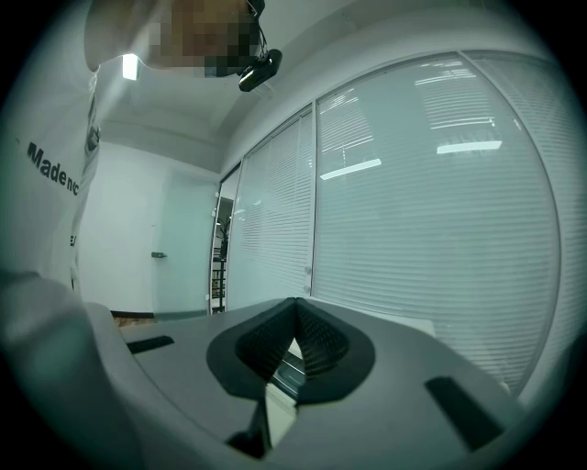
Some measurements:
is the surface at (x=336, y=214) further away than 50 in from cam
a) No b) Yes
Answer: a
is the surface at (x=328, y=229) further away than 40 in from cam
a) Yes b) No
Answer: b
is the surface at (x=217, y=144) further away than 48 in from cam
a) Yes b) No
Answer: a
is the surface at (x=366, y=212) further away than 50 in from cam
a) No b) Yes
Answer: a
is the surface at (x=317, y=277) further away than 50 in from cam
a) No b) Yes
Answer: a
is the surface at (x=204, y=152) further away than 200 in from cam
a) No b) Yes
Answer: a
